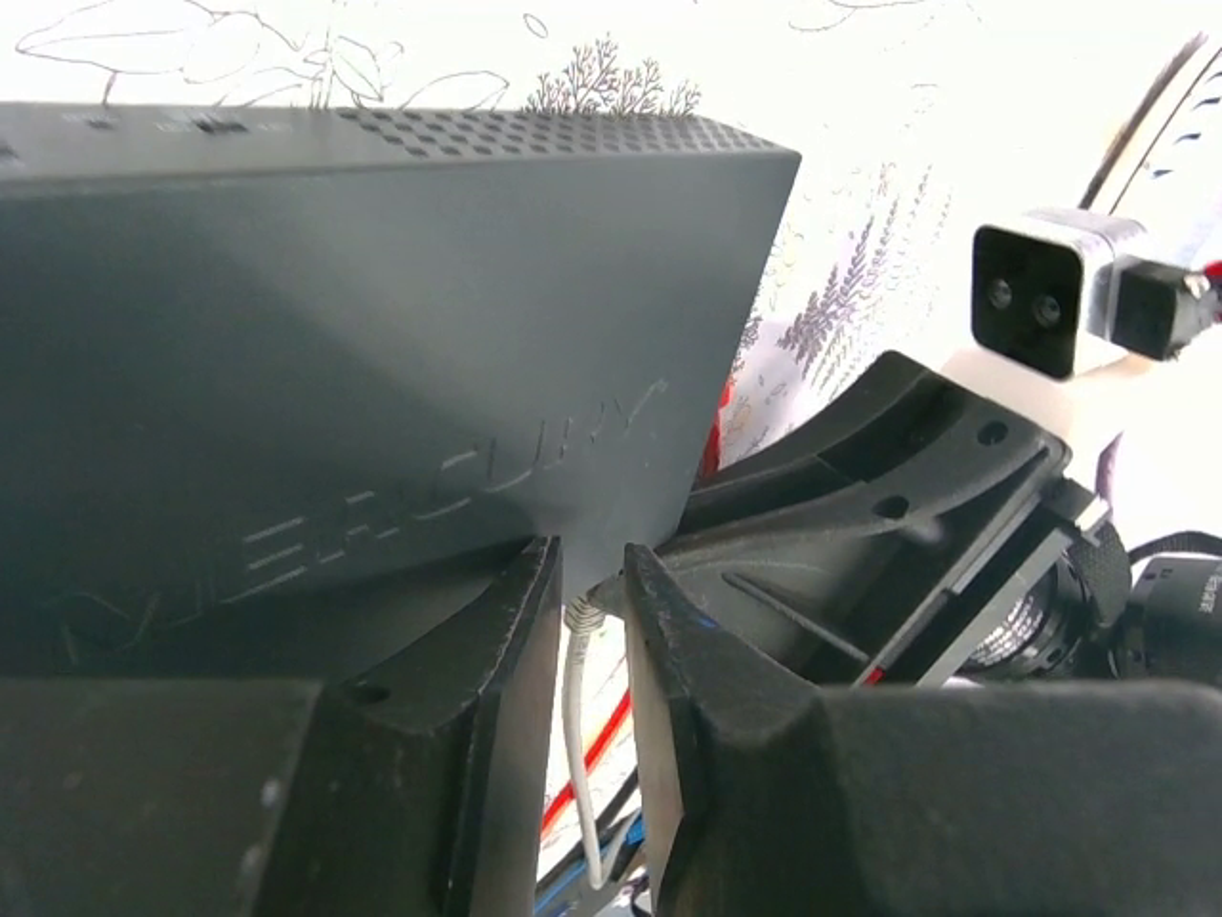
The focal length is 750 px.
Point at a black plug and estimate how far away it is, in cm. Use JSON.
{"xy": [1169, 304], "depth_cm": 19.4}
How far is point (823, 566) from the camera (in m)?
0.209
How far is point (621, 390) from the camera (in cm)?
14.0
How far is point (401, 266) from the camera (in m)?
0.087
